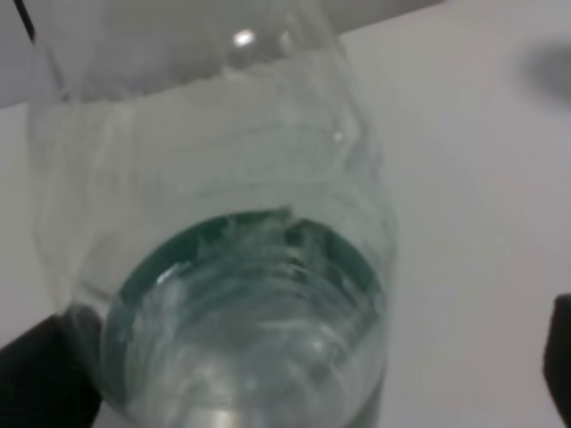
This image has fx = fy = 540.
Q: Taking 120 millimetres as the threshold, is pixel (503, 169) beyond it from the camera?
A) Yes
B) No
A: A)
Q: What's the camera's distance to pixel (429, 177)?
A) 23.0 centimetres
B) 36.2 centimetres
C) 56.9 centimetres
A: A)
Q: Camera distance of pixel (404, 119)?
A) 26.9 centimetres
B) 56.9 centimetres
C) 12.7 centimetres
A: A)
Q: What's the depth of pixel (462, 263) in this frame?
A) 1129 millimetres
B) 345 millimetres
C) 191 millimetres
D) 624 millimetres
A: C)
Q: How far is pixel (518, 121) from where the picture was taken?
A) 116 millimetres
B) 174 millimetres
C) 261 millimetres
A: C)
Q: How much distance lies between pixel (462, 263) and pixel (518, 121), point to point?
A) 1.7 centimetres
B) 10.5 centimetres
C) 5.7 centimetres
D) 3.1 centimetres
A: B)
